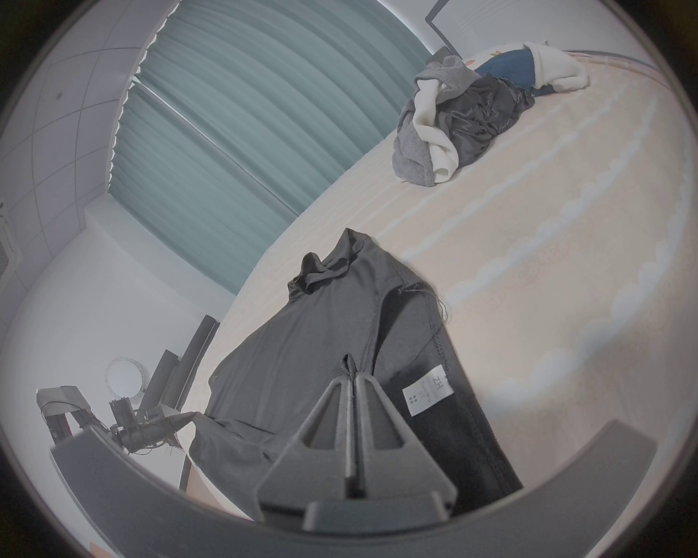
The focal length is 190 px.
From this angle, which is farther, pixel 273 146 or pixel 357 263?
pixel 273 146

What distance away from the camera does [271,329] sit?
1.115 ft

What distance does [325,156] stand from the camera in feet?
4.334

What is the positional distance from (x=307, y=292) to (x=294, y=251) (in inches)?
14.54

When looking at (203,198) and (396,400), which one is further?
(203,198)

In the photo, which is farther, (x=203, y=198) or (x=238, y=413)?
(x=203, y=198)

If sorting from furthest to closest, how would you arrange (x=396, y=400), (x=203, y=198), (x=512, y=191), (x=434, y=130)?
(x=203, y=198) → (x=434, y=130) → (x=512, y=191) → (x=396, y=400)

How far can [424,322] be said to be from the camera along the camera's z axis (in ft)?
0.445

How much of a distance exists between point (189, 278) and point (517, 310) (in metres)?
2.917

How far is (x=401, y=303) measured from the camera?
0.517ft

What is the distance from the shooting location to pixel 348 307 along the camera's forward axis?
21.3cm

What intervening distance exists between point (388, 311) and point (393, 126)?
5.127 feet

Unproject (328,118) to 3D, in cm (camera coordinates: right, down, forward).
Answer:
(-15.3, -118.9, 112.6)

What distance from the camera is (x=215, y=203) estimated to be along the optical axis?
1.555 m

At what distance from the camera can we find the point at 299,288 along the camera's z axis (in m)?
0.301

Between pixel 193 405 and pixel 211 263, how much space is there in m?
2.061

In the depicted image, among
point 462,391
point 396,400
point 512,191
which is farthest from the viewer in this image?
point 512,191

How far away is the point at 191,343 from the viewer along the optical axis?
1.757 m

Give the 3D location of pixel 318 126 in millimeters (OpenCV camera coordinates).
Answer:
(-230, -1146, 1167)

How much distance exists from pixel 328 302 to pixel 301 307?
74 millimetres

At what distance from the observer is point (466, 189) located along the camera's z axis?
18.8 cm

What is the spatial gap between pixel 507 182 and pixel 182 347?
288.8 centimetres

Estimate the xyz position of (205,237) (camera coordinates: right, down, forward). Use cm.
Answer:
(-163.3, -48.2, 180.8)
